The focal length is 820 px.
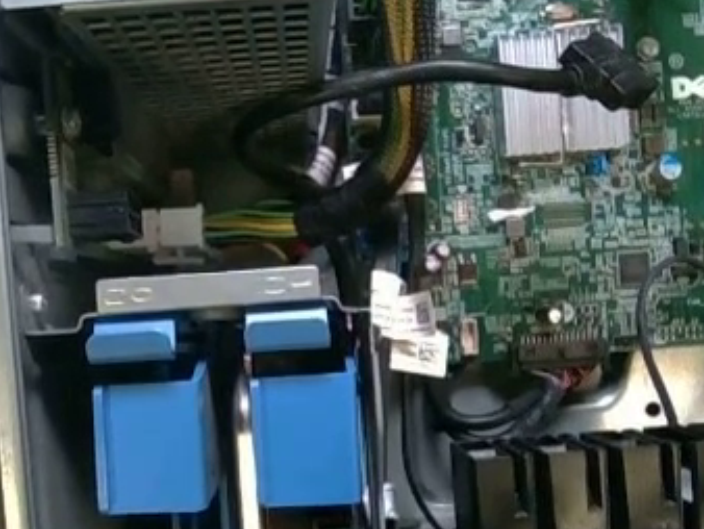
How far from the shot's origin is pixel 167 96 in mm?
215

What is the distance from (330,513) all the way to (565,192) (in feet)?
0.590

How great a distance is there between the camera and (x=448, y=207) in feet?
0.995

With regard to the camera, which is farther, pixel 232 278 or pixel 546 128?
pixel 546 128

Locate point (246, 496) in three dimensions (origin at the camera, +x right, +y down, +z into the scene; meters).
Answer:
(-0.022, 0.048, 0.165)

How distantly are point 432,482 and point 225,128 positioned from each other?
149 mm

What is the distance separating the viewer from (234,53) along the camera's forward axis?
18.7 centimetres

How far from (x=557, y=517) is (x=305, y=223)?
0.352ft

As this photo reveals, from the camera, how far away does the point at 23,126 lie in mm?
166

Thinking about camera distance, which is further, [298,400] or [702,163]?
[702,163]

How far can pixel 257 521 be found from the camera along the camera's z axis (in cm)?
16.5

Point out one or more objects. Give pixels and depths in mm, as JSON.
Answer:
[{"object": "disk", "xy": [307, 432], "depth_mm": 161}]

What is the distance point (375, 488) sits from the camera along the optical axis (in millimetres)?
167

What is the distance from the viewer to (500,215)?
0.304 meters

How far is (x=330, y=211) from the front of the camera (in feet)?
0.766

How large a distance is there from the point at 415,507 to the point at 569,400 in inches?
2.79

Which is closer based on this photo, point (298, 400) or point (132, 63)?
point (298, 400)

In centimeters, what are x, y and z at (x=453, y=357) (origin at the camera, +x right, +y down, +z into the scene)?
(3.7, 3.4, 30.1)
